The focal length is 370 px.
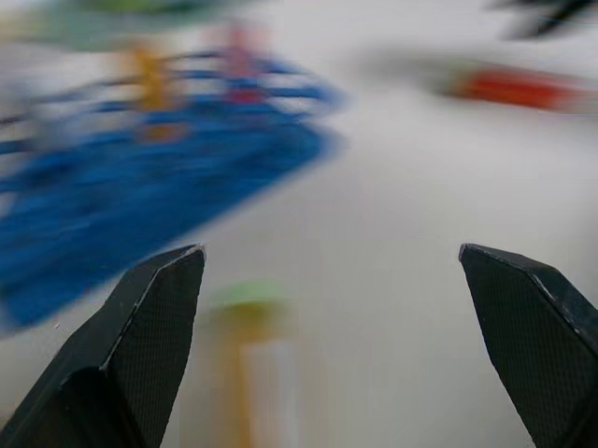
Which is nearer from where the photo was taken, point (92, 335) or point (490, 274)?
point (92, 335)

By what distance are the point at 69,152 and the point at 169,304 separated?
0.200 meters

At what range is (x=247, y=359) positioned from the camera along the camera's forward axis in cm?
16.7

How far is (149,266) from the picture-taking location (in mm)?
76

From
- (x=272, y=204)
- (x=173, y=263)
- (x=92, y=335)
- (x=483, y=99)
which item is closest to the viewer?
(x=92, y=335)

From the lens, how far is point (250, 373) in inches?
6.42

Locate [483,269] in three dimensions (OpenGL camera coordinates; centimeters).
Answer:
(4.5, -1.1, -9.0)

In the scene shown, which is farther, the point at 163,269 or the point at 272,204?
the point at 272,204

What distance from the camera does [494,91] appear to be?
0.328m

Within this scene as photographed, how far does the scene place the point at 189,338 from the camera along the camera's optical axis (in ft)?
0.286

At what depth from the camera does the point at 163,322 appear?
0.073 m

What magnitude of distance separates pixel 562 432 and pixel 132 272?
0.084m

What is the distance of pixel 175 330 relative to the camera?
0.258 feet

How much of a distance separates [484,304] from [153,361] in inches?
2.98

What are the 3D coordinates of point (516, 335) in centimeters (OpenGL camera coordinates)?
(4.5, -2.3, -7.6)

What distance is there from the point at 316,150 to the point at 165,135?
10.8 centimetres

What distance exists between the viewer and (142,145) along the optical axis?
0.235 meters

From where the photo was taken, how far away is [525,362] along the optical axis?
0.073 metres

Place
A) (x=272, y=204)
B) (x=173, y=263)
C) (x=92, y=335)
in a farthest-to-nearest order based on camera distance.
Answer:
(x=272, y=204), (x=173, y=263), (x=92, y=335)

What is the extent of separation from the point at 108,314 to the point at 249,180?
19.7 centimetres

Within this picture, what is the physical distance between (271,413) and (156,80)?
20.6 cm

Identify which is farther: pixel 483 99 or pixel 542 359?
pixel 483 99

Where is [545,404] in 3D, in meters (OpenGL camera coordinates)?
(0.045, -0.033, -0.067)
